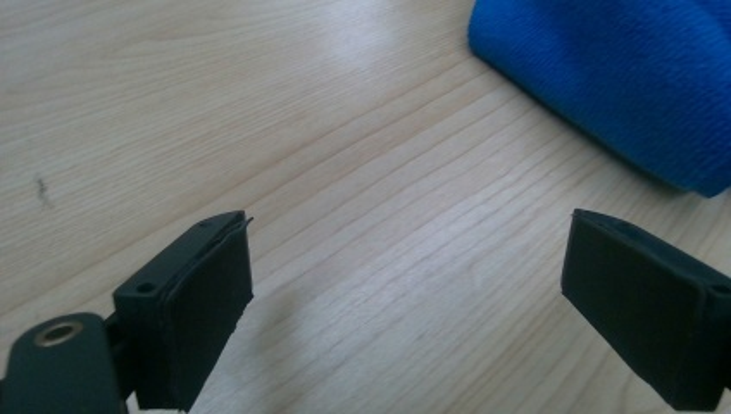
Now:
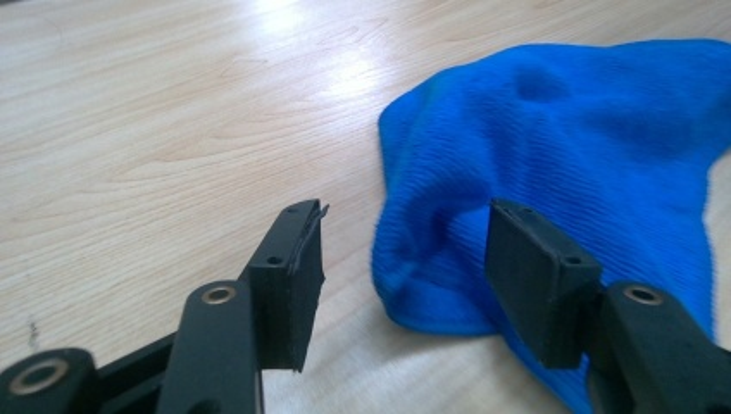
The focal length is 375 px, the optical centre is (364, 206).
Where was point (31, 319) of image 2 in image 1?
[38, 177]
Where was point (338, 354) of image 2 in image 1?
[338, 206]
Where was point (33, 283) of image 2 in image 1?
[36, 147]
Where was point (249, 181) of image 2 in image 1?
[246, 58]
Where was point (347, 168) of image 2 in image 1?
[347, 45]
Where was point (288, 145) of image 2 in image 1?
[286, 25]
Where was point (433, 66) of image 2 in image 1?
out of view
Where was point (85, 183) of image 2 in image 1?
[79, 60]
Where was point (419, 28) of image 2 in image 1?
out of view
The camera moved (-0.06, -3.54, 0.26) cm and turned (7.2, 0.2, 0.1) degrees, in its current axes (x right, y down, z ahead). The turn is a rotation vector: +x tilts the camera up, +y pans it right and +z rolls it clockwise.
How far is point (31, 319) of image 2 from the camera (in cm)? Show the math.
In image 1: (38, 177)
Lens distortion: small
Corrected for the turn = (38, 177) rotated by (-7.2, -0.2, -0.1) degrees = (36, 225)
Disparity in y = 225 - 319 = -94 px
Pixels from centre = 225 - 206 = 19 px
Depth = (focal length · move down - pixels from centre · move ahead) / disparity = (375 · (-3.54) - 19 · 0.26) / (-94) = (-1327.5 - 4.94) / (-94) = -1332.44 / (-94) = 14.2 cm
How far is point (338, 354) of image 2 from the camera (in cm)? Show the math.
In image 1: (338, 206)
Lens distortion: small
Corrected for the turn = (338, 206) rotated by (-7.2, -0.2, -0.1) degrees = (337, 253)
Disparity in y = 253 - 354 = -101 px
Pixels from centre = 253 - 206 = 47 px
Depth = (focal length · move down - pixels from centre · move ahead) / disparity = (375 · (-3.54) - 47 · 0.26) / (-101) = (-1327.5 - 12.22) / (-101) = -1339.72 / (-101) = 13.3 cm
